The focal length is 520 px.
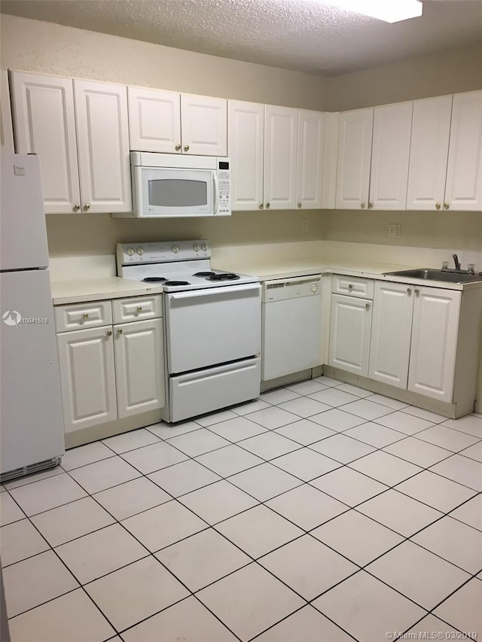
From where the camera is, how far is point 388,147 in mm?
3754

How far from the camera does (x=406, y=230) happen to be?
4.07 metres

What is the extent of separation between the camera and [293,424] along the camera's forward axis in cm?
339

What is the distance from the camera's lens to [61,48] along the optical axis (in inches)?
122

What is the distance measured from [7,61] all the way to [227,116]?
1376 millimetres

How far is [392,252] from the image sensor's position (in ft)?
13.8

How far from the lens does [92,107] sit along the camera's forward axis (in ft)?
9.87

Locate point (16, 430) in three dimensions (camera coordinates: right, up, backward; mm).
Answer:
(-1122, -545, -2615)

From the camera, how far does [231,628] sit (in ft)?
5.82

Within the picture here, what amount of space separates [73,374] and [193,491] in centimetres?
94

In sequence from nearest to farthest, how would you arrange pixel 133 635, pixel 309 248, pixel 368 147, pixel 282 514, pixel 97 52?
pixel 133 635, pixel 282 514, pixel 97 52, pixel 368 147, pixel 309 248

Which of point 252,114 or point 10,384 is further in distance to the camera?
point 252,114

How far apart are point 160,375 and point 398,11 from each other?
2.40 metres

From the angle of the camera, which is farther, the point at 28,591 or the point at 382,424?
the point at 382,424

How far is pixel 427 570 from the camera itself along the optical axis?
2.05 meters

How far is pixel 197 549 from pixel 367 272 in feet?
7.59

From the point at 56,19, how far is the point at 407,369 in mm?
3068

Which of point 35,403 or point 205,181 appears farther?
point 205,181

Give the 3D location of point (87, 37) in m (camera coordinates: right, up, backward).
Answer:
(-0.93, 1.72, -3.17)

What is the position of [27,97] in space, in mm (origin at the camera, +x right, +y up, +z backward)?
(-1133, 1187, -2781)

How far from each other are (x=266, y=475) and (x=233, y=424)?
0.68m

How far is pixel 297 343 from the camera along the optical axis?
13.0 ft

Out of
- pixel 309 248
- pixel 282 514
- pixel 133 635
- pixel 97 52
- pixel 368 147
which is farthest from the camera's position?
pixel 309 248
